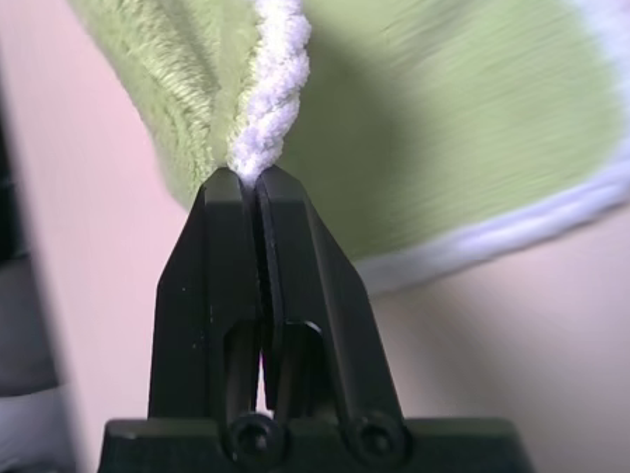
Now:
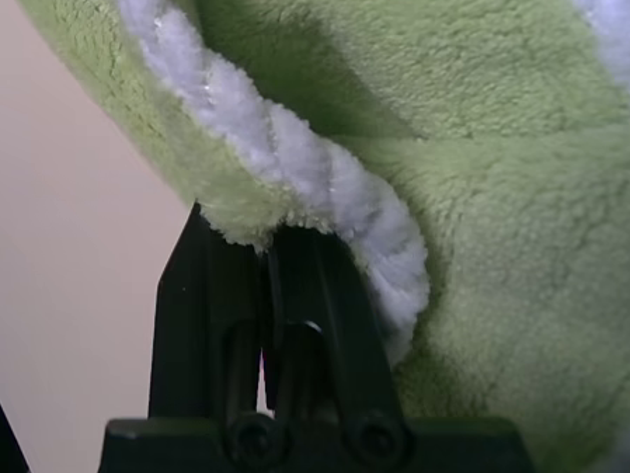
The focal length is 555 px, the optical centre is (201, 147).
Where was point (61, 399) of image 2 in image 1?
[37, 125]
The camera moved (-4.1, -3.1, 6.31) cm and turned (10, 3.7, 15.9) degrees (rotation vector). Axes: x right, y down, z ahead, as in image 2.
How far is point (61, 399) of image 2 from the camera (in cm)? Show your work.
Match in image 1: (37, 125)
Lens distortion: small
Without the rotation = (37, 125) rotated by (-10, -3.7, -15.9) degrees = (9, 275)
Parallax in y = 275 - 399 = -124 px
Pixels from centre = 275 - 147 = 128 px
Depth = (focal length · move down - pixels from centre · move ahead) / parallax = (555 · (-3.1) - 128 · 6.31) / (-124) = (-1720.5 - 807.68) / (-124) = -2528.18 / (-124) = 20.4 cm
